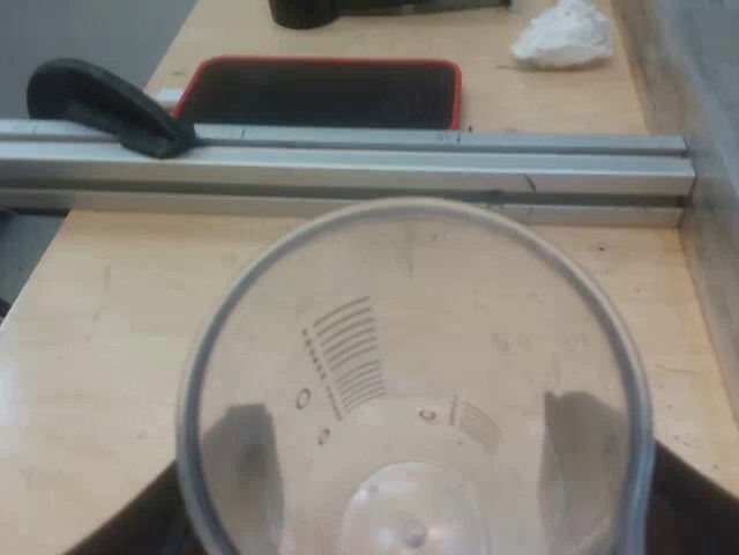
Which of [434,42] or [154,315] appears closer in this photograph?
[154,315]

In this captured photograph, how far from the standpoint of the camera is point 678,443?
248 mm

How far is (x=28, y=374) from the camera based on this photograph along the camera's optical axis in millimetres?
274

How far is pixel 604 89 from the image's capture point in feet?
1.321

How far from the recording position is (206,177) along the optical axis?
1.047ft

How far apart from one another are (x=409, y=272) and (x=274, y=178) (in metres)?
0.232

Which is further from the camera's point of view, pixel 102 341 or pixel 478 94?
pixel 478 94

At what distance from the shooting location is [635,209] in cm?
31.1

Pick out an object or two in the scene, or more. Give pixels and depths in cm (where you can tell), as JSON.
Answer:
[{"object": "black clamp lever", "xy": [104, 104], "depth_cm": 31.5}, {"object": "wooden table", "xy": [104, 347], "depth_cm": 28.3}, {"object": "crumpled white cloth", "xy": [565, 34], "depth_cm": 40.5}, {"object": "aluminium rail", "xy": [404, 174], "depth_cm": 31.1}, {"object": "measuring glass", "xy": [415, 337]}, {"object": "black mat", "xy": [323, 93], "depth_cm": 38.1}]

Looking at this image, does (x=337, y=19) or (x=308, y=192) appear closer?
(x=308, y=192)

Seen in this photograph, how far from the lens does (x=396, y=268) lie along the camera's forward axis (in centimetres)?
9.5

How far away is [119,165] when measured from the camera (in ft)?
1.050

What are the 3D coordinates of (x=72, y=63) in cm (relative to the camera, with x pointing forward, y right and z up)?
(31.1, -13.5, 10.2)

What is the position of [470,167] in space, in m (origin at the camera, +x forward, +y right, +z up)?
(0.311, 0.041, 0.057)

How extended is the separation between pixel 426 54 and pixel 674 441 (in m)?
0.283

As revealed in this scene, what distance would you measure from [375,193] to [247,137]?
6.6cm

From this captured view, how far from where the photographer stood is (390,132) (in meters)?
0.328

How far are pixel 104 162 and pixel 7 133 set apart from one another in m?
0.053
